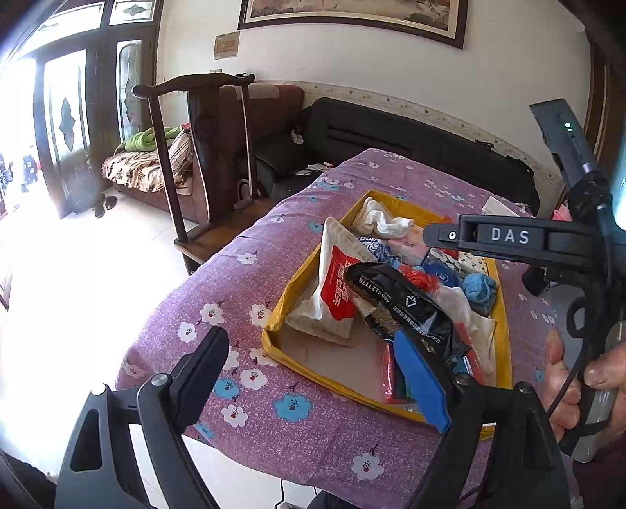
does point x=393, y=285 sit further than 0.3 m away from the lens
No

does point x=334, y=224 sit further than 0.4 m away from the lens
No

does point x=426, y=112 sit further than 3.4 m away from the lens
No

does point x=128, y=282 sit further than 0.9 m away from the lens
Yes

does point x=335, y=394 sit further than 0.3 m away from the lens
No

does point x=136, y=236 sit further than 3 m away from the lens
No

